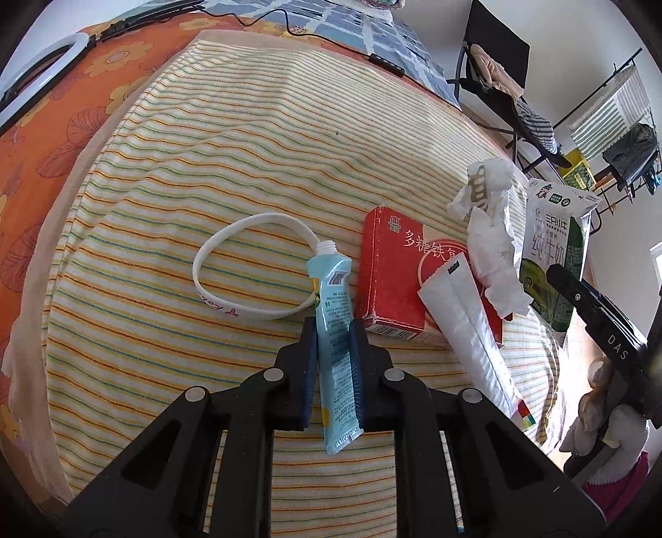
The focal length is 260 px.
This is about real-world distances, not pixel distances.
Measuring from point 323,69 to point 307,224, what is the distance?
8.16 inches

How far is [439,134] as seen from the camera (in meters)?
0.27

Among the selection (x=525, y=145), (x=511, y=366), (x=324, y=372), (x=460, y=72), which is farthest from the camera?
(x=525, y=145)

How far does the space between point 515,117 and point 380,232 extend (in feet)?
3.13

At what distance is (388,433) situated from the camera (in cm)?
12.8

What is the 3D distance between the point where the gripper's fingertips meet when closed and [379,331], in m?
0.03

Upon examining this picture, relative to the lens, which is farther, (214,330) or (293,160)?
(293,160)

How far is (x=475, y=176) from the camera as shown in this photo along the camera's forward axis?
19.7cm

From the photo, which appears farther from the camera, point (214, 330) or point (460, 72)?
point (460, 72)

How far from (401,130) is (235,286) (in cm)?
22.7

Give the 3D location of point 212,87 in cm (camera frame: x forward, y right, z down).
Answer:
(16.9, -10.5, -15.3)

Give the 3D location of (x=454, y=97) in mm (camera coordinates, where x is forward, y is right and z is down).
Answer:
(503, 317, -423)

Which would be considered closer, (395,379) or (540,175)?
(395,379)

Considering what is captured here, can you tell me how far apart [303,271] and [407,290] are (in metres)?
0.06

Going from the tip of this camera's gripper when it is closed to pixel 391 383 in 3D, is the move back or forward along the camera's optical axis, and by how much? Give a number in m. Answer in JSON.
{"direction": "back", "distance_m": 0.059}

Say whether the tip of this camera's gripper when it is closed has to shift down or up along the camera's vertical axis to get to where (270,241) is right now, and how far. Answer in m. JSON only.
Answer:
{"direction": "up", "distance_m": 0.046}

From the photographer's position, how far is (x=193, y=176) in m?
0.14

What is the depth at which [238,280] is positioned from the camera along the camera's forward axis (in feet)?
0.42

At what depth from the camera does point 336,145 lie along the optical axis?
0.19 meters

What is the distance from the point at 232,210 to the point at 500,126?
199.8cm

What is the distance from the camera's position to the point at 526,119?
68.2cm

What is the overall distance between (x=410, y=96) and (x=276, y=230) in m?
0.28

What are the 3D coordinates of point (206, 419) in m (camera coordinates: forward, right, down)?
(0.055, -0.035, 0.044)

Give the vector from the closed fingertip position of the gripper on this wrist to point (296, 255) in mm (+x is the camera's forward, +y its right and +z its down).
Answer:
(15, -20, -38)

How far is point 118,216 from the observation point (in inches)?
4.27

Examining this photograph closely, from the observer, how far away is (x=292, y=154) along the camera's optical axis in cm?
16.9

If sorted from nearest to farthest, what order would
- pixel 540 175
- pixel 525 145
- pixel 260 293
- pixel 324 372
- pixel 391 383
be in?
pixel 391 383, pixel 324 372, pixel 260 293, pixel 525 145, pixel 540 175
